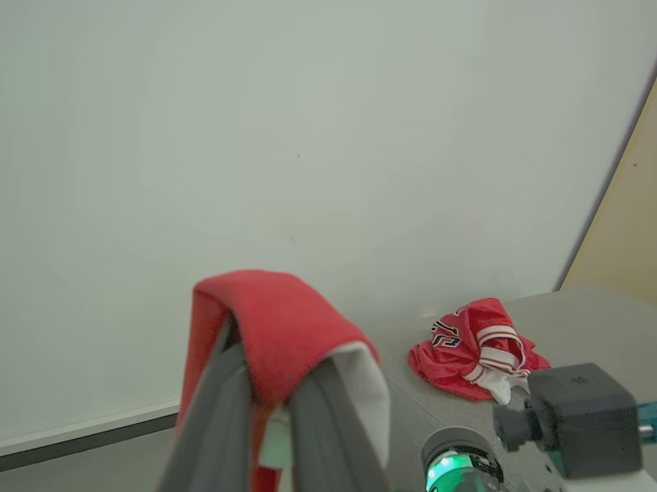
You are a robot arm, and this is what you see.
Report the point-to-point distance between the jersey at pixel [471, 349] and the spot at pixel [32, 91]. Give it in centimeters.
Answer:
69.7 centimetres.
Can you measure the spot at pixel [449, 211] to the spot at pixel [164, 174]? Give it in centimeters.
Answer:
77.4 centimetres.
how far the spot at pixel [633, 149] from the spot at pixel [35, 316]
Give it in centimeters.
Answer:
184.8 centimetres.
